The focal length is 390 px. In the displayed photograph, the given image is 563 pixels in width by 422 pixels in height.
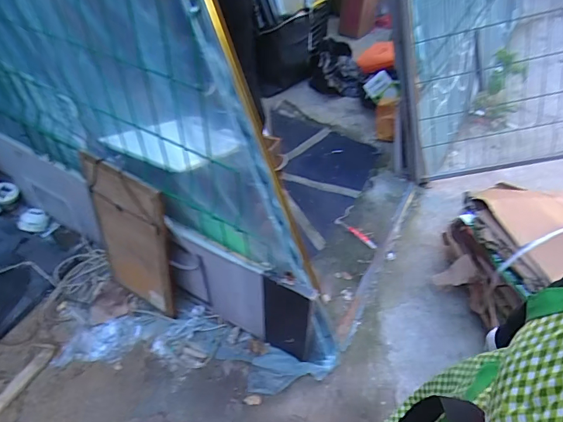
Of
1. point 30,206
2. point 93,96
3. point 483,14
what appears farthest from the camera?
point 483,14

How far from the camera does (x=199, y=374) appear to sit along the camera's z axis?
136.4 centimetres

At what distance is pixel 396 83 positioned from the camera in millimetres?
2391

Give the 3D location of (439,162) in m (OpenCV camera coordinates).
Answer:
(0.856, -0.261, 2.061)

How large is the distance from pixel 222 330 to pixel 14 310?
2.650 feet

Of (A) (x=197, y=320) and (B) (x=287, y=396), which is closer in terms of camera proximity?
(B) (x=287, y=396)

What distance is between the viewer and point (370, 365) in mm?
1366

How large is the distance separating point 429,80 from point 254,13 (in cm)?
118.8

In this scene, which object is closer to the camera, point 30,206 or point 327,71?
point 30,206

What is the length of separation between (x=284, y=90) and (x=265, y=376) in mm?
2016

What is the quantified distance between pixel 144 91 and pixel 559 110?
1761mm

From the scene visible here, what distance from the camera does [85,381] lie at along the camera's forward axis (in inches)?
53.07

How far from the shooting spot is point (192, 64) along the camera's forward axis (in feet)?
2.532

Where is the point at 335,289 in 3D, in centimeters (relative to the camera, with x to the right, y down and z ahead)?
(22.6, 32.1, 159.2)

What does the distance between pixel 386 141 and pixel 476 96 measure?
707 millimetres

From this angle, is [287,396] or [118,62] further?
[287,396]

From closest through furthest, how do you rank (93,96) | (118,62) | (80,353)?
1. (118,62)
2. (93,96)
3. (80,353)

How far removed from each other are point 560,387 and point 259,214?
31.44 inches

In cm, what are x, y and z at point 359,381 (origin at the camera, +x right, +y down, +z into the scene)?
(27.0, 59.0, 133.2)

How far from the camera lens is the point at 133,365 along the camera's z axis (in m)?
1.393

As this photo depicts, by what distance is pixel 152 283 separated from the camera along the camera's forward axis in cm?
141.7

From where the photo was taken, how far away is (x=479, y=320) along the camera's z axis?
139.9 centimetres

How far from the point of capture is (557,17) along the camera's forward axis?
4.776 feet
